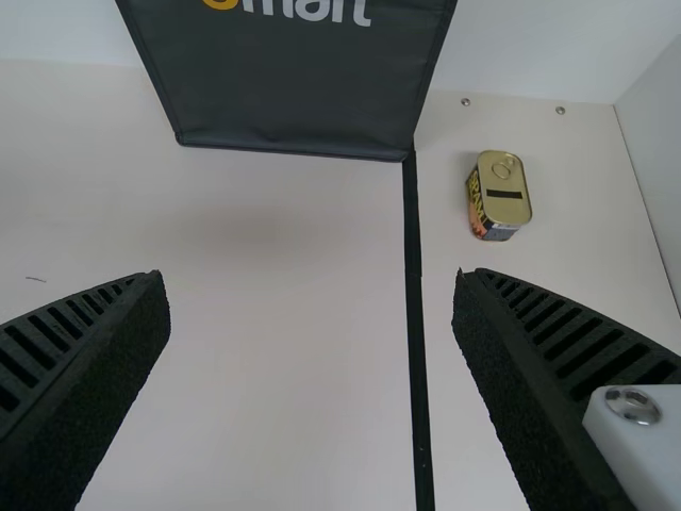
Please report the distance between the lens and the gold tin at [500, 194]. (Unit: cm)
47.2 cm.
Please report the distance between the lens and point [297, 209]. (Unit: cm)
49.7 cm.
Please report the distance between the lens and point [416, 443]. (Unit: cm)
39.8 cm.
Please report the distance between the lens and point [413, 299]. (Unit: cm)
46.0 cm.
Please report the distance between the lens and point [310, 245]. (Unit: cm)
47.8 cm.
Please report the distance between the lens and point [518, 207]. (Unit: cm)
46.5 cm.
